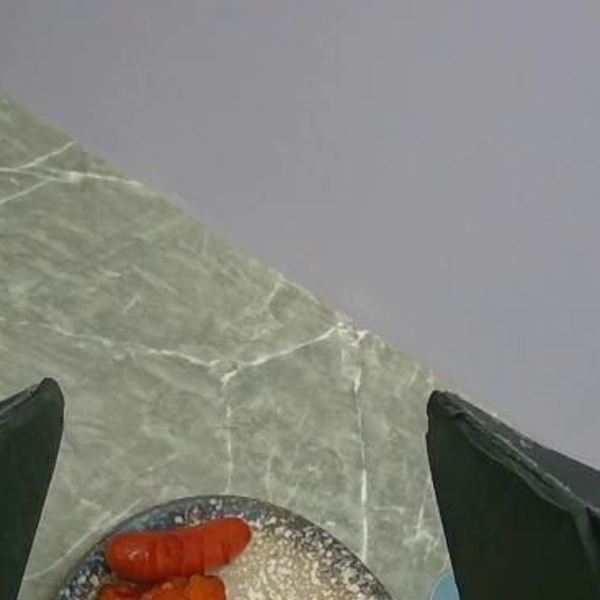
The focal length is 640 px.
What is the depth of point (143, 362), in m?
0.472
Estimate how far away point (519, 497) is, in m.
0.095
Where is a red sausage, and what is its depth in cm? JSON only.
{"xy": [147, 558], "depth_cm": 34.9}
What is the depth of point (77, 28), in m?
0.518
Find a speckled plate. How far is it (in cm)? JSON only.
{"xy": [296, 579], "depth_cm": 42.7}
